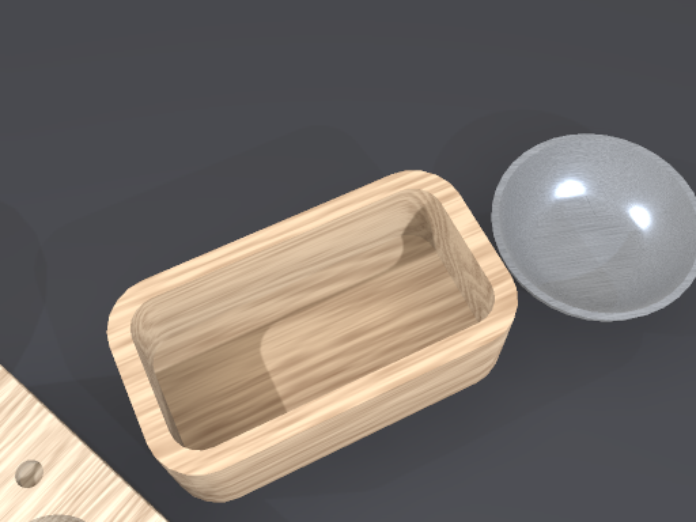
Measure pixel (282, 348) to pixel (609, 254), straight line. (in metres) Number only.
0.151
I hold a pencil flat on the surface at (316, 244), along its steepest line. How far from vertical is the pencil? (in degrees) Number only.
0
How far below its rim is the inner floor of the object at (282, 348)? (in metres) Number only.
0.040
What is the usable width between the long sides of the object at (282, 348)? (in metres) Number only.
0.064
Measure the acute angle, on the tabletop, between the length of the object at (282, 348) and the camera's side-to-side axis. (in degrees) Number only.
26
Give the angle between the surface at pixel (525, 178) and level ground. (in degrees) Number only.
64
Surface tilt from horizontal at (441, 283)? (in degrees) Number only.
0
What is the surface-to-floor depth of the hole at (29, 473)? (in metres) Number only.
0.005
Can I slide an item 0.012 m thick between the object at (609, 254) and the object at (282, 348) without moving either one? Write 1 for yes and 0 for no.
0
